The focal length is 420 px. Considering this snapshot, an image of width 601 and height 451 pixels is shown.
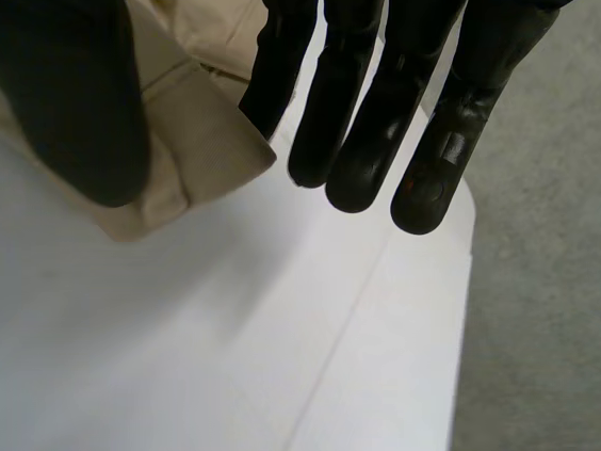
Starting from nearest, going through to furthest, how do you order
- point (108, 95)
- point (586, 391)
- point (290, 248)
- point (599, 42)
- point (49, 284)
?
point (108, 95), point (49, 284), point (290, 248), point (599, 42), point (586, 391)

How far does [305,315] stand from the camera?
23.7cm

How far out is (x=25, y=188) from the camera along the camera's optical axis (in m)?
0.149

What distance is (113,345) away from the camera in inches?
6.01

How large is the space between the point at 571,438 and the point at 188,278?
2.983 ft

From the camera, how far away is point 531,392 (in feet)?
2.582

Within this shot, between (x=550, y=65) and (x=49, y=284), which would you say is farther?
(x=550, y=65)

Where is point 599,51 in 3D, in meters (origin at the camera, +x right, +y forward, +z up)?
(0.365, 0.515, 0.213)

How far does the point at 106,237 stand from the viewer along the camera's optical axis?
164 mm

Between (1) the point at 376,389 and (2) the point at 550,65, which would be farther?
(2) the point at 550,65

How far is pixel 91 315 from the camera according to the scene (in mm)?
151

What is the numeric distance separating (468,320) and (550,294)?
144 millimetres

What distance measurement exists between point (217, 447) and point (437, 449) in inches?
7.67

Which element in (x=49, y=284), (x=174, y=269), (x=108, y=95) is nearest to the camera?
(x=108, y=95)

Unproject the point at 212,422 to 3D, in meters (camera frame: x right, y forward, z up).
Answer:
(-0.036, 0.172, -0.081)

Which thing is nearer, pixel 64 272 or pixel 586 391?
pixel 64 272

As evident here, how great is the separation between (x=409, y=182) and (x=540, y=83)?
547mm

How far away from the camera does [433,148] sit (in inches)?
4.78

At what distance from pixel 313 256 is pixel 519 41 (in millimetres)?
176

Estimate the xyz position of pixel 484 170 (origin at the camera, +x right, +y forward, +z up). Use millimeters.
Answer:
(276, 635, 83)

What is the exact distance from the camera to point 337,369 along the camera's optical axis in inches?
9.47

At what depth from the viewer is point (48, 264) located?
14.6cm

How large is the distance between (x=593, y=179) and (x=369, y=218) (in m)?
0.434
